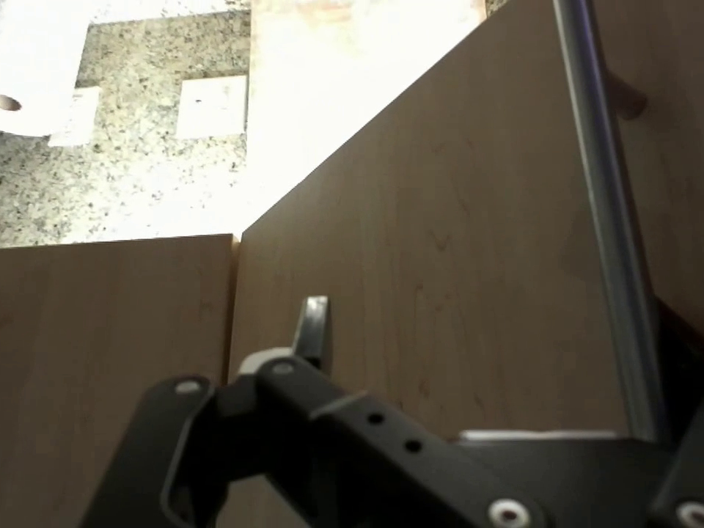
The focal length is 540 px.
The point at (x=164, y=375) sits 451 millimetres from the camera.
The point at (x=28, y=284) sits 504 millimetres from the camera.
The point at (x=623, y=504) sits 80 millimetres from the camera.
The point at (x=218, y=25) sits 987 millimetres from the camera.
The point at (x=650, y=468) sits 87 millimetres from the camera.
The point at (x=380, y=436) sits 87 millimetres from the camera.
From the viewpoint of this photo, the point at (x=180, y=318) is 469 millimetres away.
